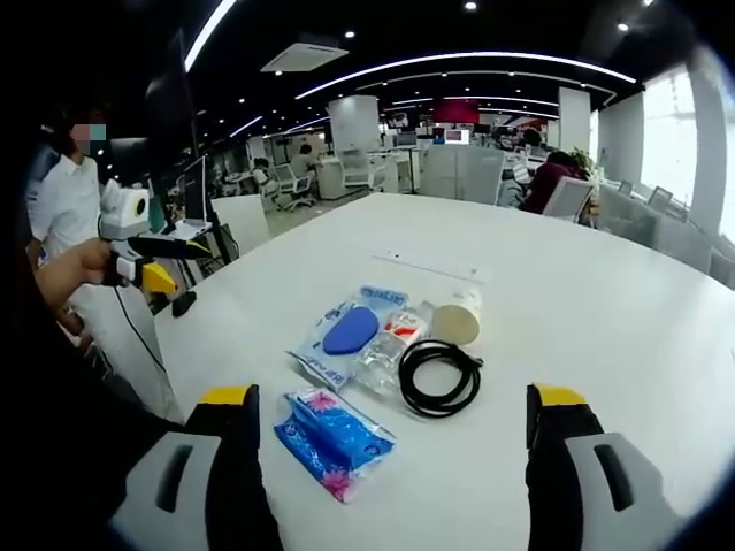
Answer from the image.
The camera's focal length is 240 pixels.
Q1. Can you estimate how far the spot at (280, 262) is from the spot at (291, 413) (centimetres)?
A1. 49.8 cm.

Q2. Guess how far the spot at (508, 390) is from the lens. (Unit: centimetres)
A2. 27.0 cm.

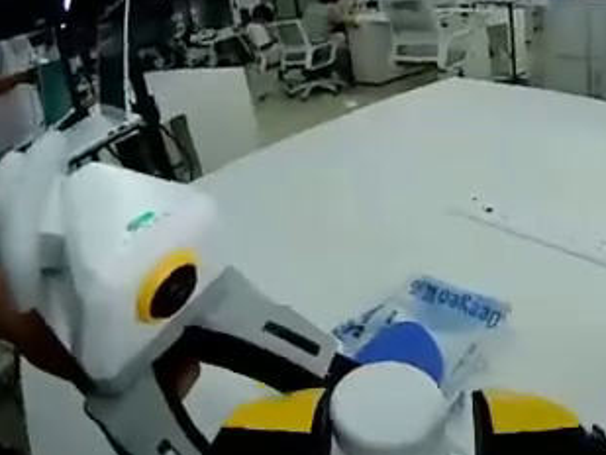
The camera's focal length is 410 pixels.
Q3. Can you estimate how far the spot at (195, 318) is from the spot at (238, 116) (centimetres)?
A3. 221.9 cm.

Q4. Guess how far the spot at (512, 122) is from the lens. (Unit: centimetres)
A4. 74.4 cm.

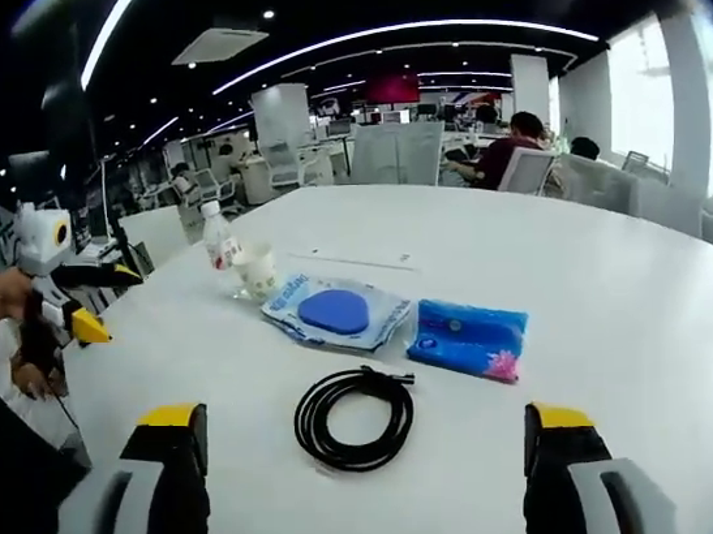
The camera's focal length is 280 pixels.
Q5. Can you estimate how far the spot at (514, 224) is from the spot at (276, 99) (centimetres)?
A5. 595.9 cm.

Q6. Guess how far the spot at (305, 472) is from the lens. (Unit: centimetres)
A6. 20.3 cm.

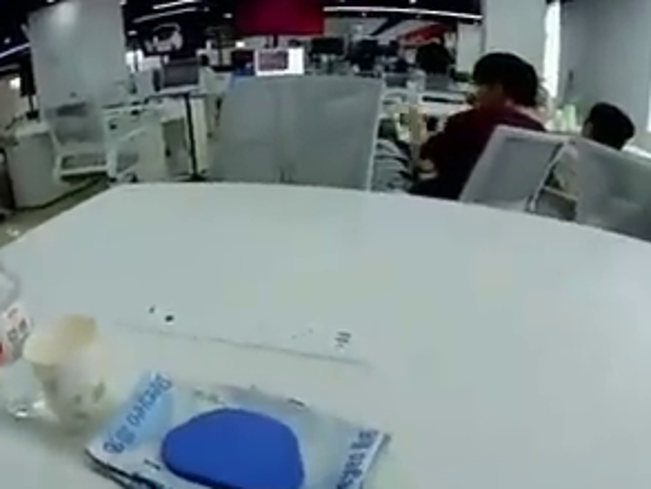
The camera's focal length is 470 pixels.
Q7. Can you estimate how far the spot at (574, 205) is from the spot at (136, 296) (centimetres)?
A7. 135.1 cm.

Q8. Guess how far the spot at (136, 296) is from the lens. (Unit: centimetres)
A8. 58.5 cm.

